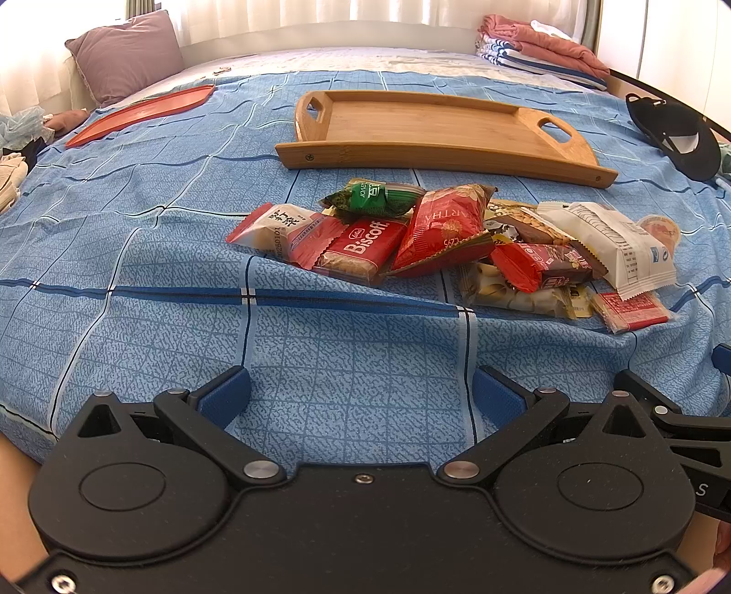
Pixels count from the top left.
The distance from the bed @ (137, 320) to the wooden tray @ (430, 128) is 37.2 cm.
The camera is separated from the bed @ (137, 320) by 16.5 cm.
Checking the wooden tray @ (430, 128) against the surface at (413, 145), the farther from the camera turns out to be the wooden tray @ (430, 128).
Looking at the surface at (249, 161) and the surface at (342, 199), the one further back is the surface at (249, 161).
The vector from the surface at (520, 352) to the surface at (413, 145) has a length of 21.6 cm.
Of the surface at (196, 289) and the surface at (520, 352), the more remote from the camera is the surface at (196, 289).
